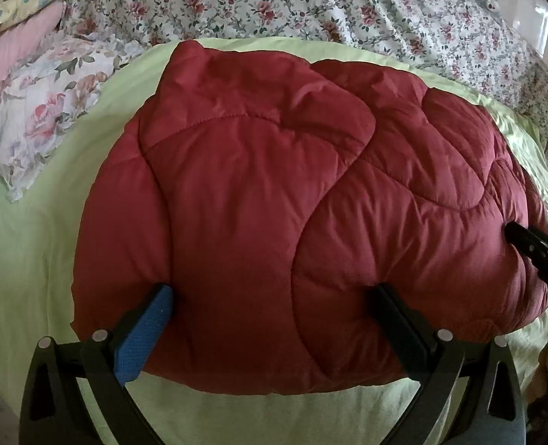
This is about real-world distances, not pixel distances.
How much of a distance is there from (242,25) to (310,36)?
143 millimetres

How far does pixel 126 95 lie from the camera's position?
11.95 inches

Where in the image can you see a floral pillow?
(44,110)

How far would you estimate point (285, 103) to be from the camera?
0.149 m

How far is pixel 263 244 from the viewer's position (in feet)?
0.335

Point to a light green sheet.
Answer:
(29, 258)

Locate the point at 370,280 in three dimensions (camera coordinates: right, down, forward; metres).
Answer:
(0.045, 0.027, 0.100)

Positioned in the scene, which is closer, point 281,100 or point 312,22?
point 281,100

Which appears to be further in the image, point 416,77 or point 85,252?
point 416,77

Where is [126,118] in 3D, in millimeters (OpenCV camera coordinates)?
(-221, -155, 276)

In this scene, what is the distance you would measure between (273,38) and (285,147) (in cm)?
39.6

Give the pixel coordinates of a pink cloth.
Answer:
(22, 41)

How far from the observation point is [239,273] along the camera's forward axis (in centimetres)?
9.8

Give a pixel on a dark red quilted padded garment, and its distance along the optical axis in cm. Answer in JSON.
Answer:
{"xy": [284, 197], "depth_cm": 11.2}

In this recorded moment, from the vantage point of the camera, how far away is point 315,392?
101 mm

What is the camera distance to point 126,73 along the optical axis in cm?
32.0

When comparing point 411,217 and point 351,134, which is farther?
point 351,134

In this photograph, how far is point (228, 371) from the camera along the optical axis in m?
0.090

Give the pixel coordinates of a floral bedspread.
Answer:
(322, 15)

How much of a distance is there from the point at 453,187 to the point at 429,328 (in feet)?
0.329

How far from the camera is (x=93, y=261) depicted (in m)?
0.100

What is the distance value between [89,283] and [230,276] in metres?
0.083
